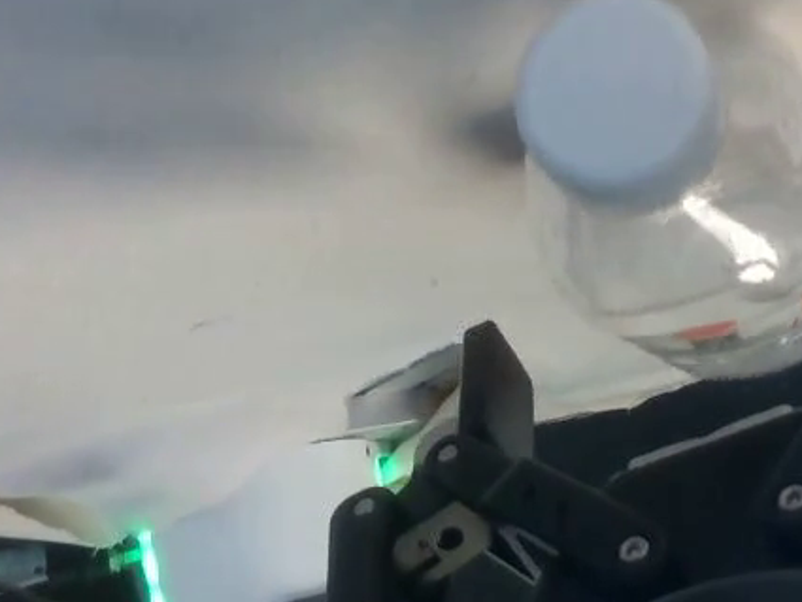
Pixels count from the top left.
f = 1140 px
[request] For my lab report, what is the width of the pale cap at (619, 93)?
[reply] around 3.0 cm
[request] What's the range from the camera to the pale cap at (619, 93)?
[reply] around 17.7 cm
